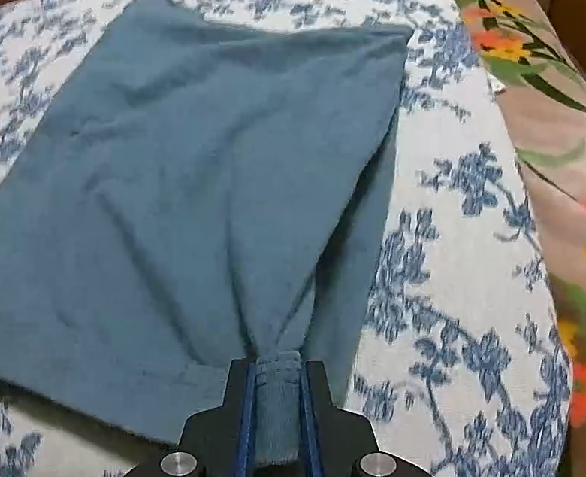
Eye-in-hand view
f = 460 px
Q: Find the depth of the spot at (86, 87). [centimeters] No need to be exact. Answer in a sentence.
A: From the viewpoint of this photo, the spot at (86, 87) is 28cm away.
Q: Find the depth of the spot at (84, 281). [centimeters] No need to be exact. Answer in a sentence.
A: From the viewpoint of this photo, the spot at (84, 281) is 20cm away.
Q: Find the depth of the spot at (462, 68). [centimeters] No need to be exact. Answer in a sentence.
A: From the viewpoint of this photo, the spot at (462, 68) is 32cm away.
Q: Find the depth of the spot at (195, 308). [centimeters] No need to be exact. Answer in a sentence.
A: From the viewpoint of this photo, the spot at (195, 308) is 19cm away.
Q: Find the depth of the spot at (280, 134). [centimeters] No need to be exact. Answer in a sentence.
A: From the viewpoint of this photo, the spot at (280, 134) is 25cm away.
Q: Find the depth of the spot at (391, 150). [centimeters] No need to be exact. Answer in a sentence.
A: From the viewpoint of this photo, the spot at (391, 150) is 25cm away.
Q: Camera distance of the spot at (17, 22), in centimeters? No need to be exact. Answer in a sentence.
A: The spot at (17, 22) is at a depth of 43cm.
